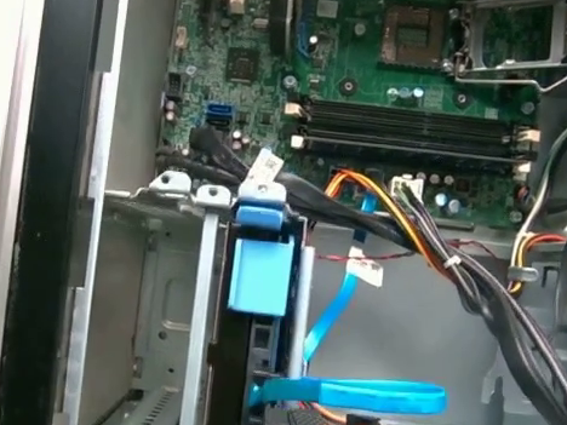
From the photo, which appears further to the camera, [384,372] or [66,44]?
[384,372]

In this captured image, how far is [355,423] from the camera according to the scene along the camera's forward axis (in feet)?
0.613

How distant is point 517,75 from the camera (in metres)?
0.317

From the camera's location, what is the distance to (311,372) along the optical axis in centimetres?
32.9

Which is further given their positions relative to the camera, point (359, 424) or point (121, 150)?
point (121, 150)

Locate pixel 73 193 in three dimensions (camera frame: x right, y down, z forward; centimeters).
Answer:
(-7.1, -0.7, 16.0)

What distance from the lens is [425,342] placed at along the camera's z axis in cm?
33.2

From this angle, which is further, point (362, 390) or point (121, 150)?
point (121, 150)

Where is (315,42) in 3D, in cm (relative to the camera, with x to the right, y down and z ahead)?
(2.1, -11.1, 32.5)

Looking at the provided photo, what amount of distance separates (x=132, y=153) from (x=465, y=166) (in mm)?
205

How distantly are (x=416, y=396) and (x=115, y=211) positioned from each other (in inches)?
6.74

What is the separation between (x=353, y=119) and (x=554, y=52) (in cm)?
12.6

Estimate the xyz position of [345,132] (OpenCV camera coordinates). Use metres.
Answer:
(0.040, -0.051, 0.317)

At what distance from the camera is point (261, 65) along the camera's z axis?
0.326 meters

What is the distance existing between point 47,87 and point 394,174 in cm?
21.7

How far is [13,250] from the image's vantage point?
0.515 ft

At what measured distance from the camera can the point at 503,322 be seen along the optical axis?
233 millimetres

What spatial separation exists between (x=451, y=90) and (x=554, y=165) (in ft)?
0.267

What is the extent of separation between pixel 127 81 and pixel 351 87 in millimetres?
148

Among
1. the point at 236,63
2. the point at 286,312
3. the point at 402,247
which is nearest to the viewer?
the point at 286,312

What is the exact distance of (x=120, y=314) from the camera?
27.7 centimetres

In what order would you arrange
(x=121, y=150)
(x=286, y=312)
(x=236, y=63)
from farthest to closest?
1. (x=236, y=63)
2. (x=121, y=150)
3. (x=286, y=312)

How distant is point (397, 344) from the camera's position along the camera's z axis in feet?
1.089
